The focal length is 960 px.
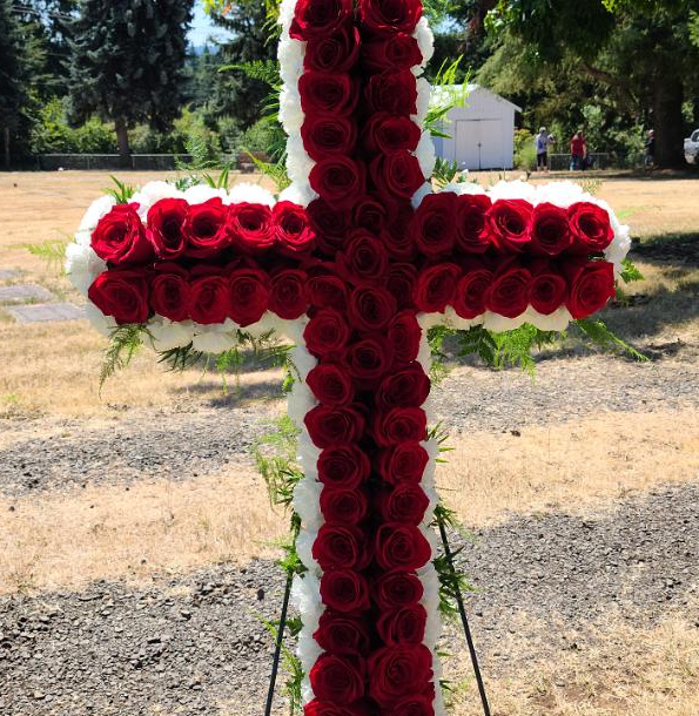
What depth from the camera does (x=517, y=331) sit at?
7.99 ft

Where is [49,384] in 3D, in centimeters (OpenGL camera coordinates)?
(-227, -20, -736)

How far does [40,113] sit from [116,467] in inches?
1942

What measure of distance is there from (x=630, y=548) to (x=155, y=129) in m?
48.4

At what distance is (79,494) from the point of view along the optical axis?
524cm

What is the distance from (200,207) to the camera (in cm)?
211

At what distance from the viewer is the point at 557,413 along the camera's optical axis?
21.0 ft

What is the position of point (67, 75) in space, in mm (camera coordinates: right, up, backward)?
(-16383, 16418, -57060)

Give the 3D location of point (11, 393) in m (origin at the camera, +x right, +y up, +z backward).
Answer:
(-2.49, -0.27, -7.18)

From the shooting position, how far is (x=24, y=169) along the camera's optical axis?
47.1 meters

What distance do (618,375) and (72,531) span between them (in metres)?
4.31

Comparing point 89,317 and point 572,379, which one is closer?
point 89,317

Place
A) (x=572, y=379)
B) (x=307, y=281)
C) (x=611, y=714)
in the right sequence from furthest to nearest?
(x=572, y=379) → (x=611, y=714) → (x=307, y=281)

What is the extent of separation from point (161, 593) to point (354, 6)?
280 cm

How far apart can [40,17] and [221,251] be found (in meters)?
63.8

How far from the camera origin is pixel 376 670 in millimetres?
2116

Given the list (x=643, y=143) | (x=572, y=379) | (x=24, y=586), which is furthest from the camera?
(x=643, y=143)

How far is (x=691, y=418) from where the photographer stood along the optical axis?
6.14m

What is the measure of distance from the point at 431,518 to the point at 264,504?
9.28 feet

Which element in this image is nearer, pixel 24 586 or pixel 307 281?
pixel 307 281

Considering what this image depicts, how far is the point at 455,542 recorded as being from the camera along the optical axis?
461 cm

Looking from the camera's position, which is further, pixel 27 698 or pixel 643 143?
pixel 643 143

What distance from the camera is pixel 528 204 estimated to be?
216 centimetres
